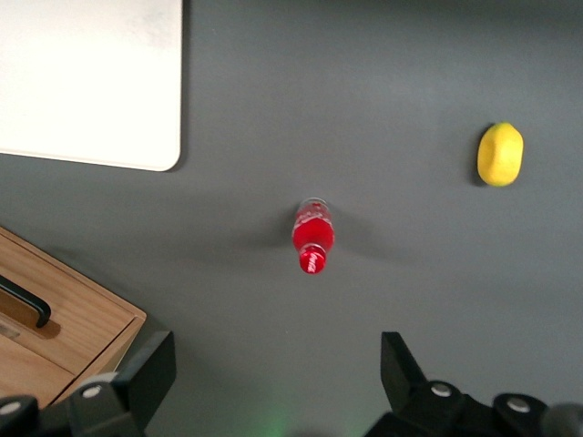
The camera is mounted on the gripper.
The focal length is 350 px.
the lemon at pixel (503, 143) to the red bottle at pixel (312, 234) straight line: 28.2 cm.
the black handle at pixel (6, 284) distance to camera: 46.0 cm.
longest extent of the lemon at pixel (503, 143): 8.6 cm.
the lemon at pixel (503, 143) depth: 45.5 cm.
